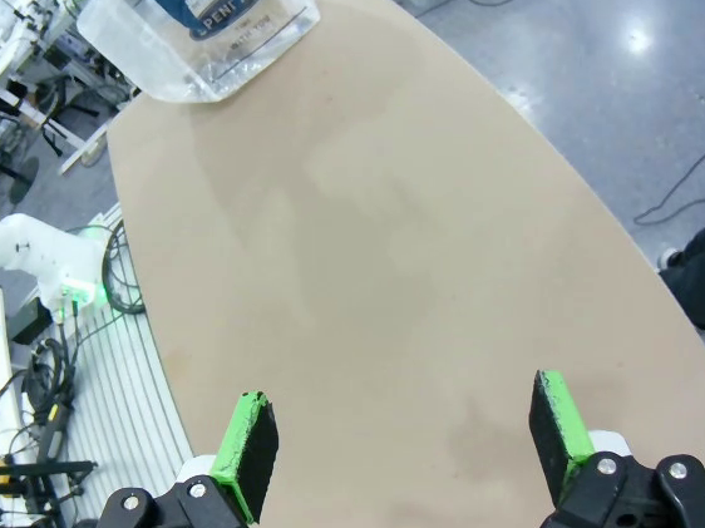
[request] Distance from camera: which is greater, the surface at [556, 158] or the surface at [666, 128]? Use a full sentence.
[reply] Of the two, the surface at [556, 158] and the surface at [666, 128], the farther is the surface at [666, 128].
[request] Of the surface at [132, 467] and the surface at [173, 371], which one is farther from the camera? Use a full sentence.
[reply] Between the surface at [132, 467] and the surface at [173, 371], the one that lies farther from the camera is the surface at [132, 467].
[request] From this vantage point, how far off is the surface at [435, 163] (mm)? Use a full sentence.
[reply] The estimated depth of the surface at [435, 163] from the camera is 572 mm.
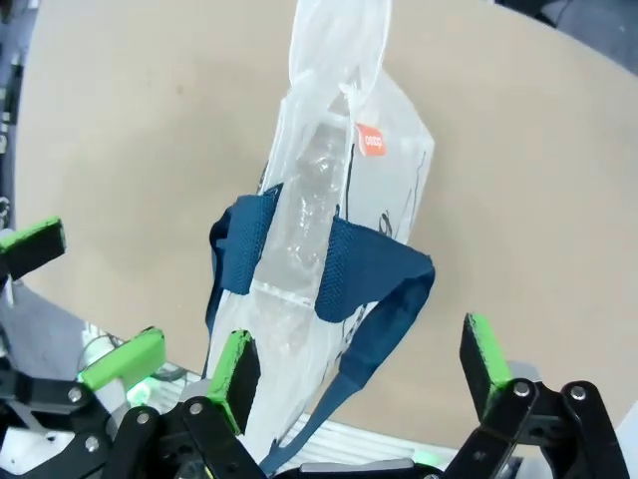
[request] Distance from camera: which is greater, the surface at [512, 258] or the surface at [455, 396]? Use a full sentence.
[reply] Of the two, the surface at [512, 258] and the surface at [455, 396], the farther is the surface at [455, 396].
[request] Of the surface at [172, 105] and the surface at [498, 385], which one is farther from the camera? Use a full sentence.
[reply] Between the surface at [172, 105] and the surface at [498, 385], the one that lies farther from the camera is the surface at [172, 105].
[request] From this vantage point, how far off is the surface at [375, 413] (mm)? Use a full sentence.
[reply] The estimated depth of the surface at [375, 413] from the camera is 506 mm.
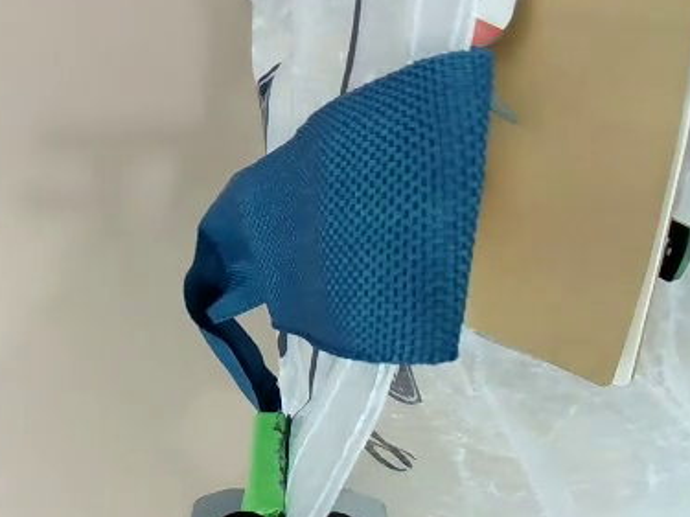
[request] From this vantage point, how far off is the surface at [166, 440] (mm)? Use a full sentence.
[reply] The estimated depth of the surface at [166, 440] from the camera is 375 mm.
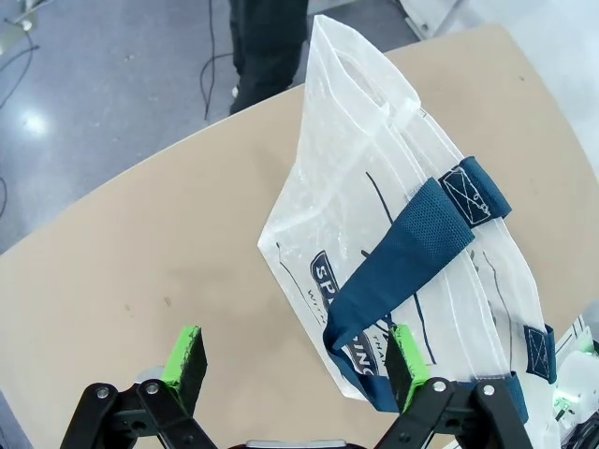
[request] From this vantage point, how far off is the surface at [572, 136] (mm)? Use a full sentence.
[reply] The estimated depth of the surface at [572, 136] from the camera is 530 mm.
